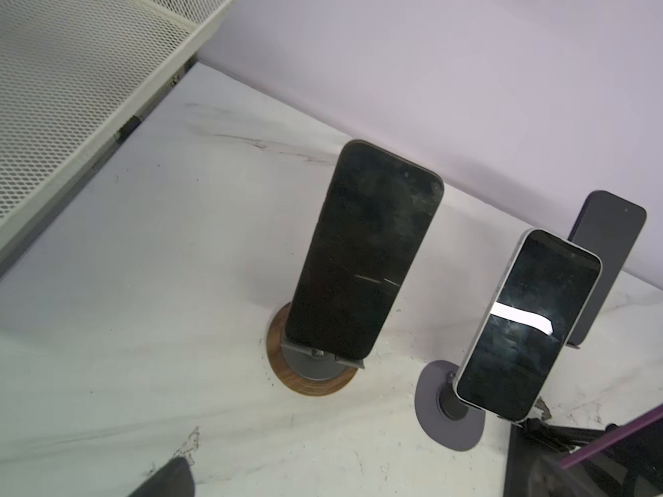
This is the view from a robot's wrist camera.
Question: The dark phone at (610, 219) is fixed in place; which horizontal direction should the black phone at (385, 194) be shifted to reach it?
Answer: right

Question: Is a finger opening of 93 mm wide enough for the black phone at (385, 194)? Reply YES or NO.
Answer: YES

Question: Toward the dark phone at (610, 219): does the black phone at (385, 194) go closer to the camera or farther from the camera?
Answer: farther

